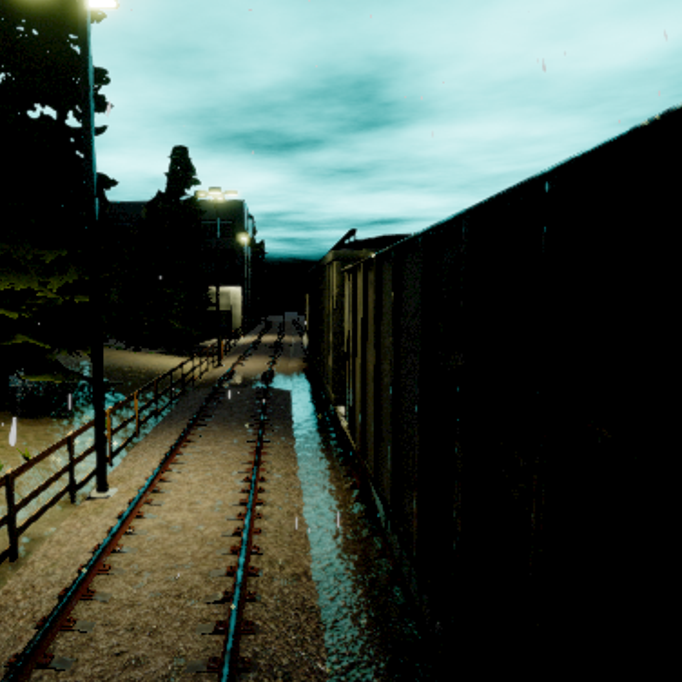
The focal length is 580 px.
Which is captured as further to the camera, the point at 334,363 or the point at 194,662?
the point at 334,363

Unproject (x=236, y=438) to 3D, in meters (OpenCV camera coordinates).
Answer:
(-2.93, 2.71, 15.69)

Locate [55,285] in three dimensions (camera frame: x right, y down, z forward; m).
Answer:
(-8.23, -1.58, 15.69)

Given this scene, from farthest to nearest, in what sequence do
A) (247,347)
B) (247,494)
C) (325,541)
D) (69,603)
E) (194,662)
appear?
(247,347) > (247,494) > (325,541) > (69,603) > (194,662)

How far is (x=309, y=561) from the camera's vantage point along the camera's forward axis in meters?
8.55

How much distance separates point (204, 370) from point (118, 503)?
19889mm

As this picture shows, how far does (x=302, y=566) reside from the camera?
8319mm

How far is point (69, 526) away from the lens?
30.5 feet

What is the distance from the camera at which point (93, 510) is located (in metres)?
10.0

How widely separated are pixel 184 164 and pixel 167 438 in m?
29.5

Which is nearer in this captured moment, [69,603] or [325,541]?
[69,603]

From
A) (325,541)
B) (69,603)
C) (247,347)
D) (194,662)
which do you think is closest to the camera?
(194,662)

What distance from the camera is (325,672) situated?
5986 millimetres

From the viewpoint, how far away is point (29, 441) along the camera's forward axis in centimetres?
1322

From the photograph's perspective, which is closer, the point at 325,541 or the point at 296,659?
the point at 296,659

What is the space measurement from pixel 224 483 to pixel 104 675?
20.6 ft

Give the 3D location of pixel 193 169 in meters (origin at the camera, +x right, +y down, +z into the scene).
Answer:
(-10.68, -12.15, 40.77)

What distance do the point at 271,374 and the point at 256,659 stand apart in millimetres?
23525

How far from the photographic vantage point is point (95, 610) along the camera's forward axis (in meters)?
6.63

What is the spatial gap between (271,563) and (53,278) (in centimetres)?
1180

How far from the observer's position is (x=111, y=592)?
7.09 m

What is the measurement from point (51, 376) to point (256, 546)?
1043 centimetres

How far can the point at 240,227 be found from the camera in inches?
2594
